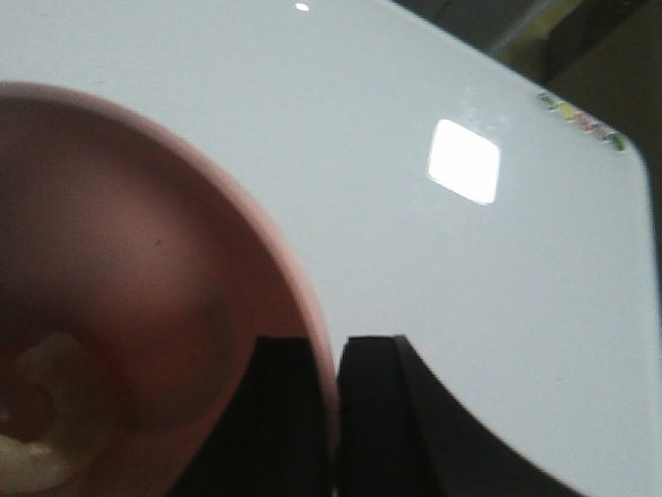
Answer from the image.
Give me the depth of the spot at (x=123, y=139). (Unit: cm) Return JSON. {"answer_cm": 13.4}
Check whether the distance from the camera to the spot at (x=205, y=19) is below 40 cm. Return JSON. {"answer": false}
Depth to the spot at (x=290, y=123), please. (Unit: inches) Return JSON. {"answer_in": 18.8}
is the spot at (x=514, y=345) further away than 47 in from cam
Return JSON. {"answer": false}
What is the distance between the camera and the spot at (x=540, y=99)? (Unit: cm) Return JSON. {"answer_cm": 65.8}
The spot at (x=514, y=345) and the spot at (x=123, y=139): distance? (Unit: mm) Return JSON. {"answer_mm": 427}
